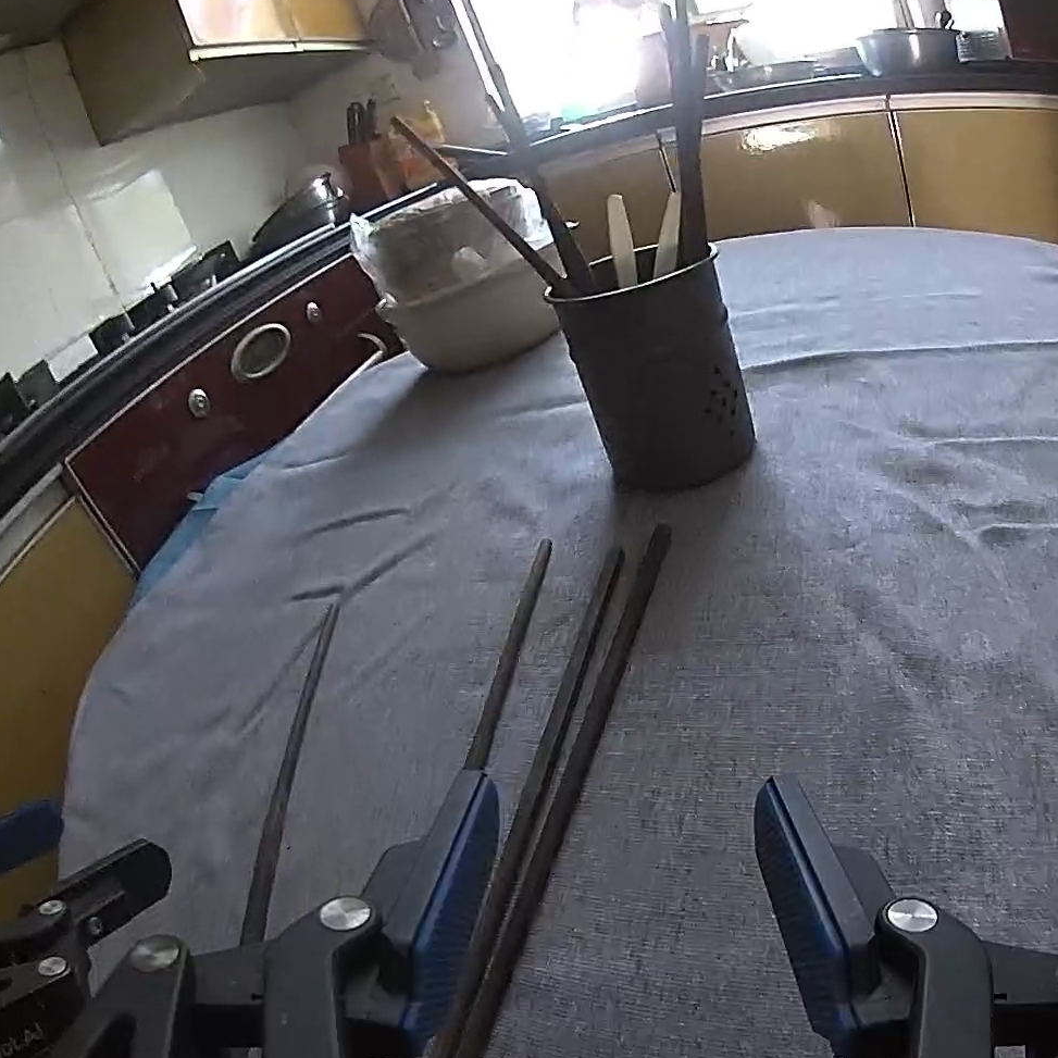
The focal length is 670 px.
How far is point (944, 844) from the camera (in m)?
0.156
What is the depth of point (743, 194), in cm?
101.6
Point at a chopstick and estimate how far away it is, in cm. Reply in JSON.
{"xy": [555, 278], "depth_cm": 28.3}
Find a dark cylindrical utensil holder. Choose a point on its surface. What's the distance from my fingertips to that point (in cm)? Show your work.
Where the fingertips would meet: at (623, 795), depth ≈ 12.9 cm
Dark cylindrical utensil holder: at (651, 347), depth ≈ 26.3 cm
Ahead = object depth − fingertip depth = 26.3 − 12.9 = 13.4 cm
Right of the fingertips ≈ 1.3 cm
Down from the fingertips ≈ -14.6 cm
Straight-line distance = √(ahead² + right² + down²) = √(13.4² + 1.3² + (-14.6)²) = 19.9 cm
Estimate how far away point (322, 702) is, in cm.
27.7
